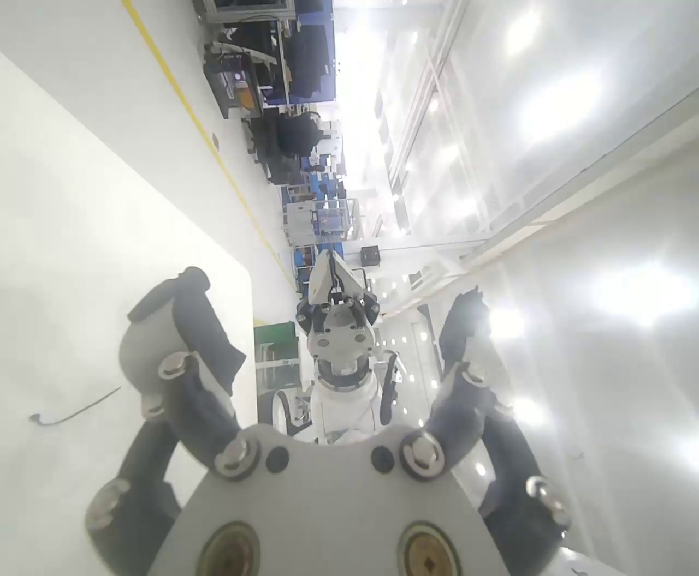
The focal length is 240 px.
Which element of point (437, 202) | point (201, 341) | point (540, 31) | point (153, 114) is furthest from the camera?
point (437, 202)

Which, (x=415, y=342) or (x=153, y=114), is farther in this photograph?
(x=415, y=342)

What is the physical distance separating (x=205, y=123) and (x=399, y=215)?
5.065 metres

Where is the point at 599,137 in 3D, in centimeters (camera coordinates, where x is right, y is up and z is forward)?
(227.2, 128.1, 210.1)

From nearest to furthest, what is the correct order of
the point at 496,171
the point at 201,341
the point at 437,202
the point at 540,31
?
1. the point at 201,341
2. the point at 540,31
3. the point at 496,171
4. the point at 437,202

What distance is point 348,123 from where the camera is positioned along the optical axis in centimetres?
570.7

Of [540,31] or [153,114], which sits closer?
[153,114]

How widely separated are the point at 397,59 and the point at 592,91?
4354 millimetres

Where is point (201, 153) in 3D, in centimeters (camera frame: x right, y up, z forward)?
(-113.3, 111.4, 204.6)

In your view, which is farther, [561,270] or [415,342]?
[415,342]

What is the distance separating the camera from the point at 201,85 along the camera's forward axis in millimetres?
2202

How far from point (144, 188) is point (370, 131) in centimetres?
679.1

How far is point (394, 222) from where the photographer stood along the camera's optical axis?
6346mm

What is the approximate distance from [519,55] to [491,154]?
3.678ft

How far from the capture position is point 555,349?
310.8 cm

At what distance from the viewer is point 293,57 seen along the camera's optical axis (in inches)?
115.14

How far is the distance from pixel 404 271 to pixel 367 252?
2.881ft

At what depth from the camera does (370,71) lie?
515.1 centimetres

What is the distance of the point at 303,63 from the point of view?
2.957 metres

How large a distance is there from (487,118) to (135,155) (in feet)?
14.251

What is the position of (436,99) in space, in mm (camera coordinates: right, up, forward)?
(1953, 3638, 4750)

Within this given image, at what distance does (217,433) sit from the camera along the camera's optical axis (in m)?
0.070

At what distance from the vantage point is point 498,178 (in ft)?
12.083
